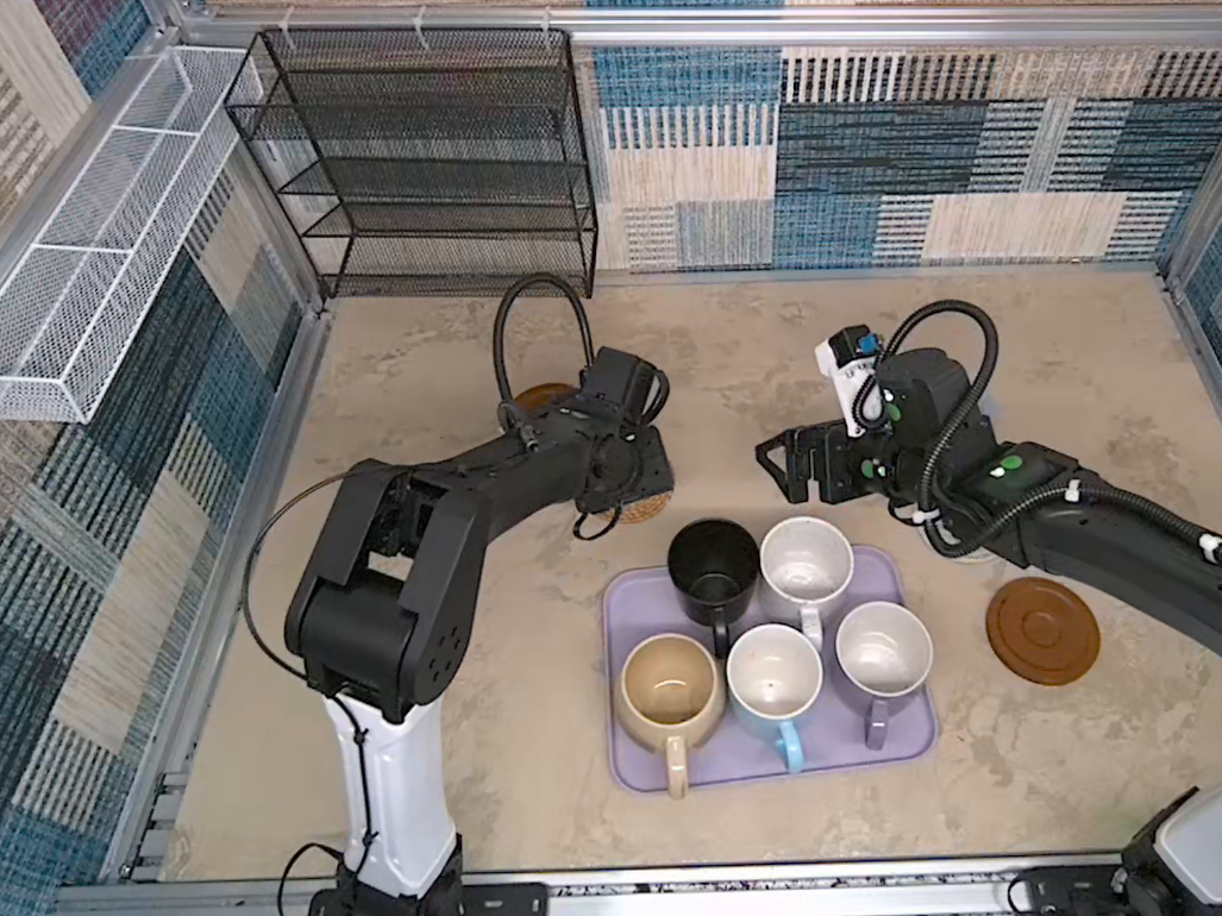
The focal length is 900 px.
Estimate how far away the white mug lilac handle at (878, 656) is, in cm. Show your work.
Actual size: about 10.6 cm
Edge pixels: (849, 706), (908, 607)
Size in the image = sqrt((908 - 849)^2 + (706 - 607)^2) = 115 px
Depth = focal length * actual size / size in the image = 900 * 10.6 / 115 = 83.0 cm
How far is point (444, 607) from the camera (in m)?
0.52
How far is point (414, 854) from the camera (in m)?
0.62
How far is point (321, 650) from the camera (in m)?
0.53
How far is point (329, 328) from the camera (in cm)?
120.4
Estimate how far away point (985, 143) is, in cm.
112.1
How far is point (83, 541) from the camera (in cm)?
81.4
